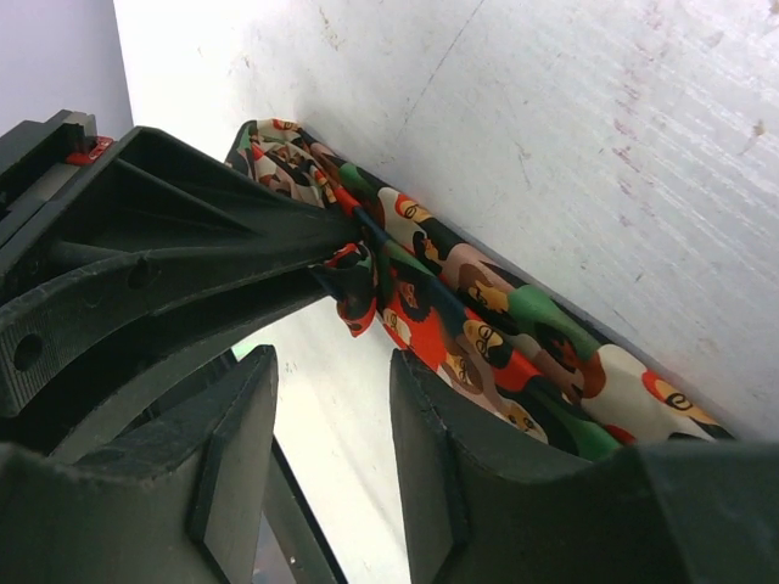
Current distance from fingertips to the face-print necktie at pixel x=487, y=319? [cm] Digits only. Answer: 4.4
